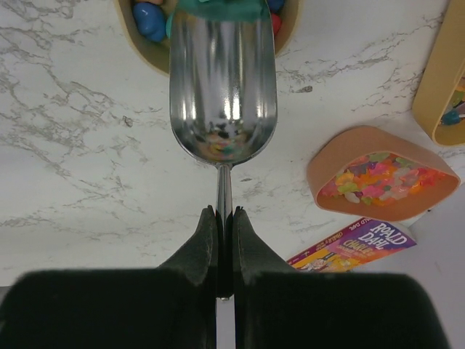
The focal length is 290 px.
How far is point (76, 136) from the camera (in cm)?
25.8
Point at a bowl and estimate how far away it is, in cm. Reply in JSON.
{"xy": [362, 141], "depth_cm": 28.2}
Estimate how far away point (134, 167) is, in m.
0.30
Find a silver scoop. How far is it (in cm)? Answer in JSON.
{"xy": [223, 112], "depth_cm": 12.7}
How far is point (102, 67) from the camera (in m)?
0.21
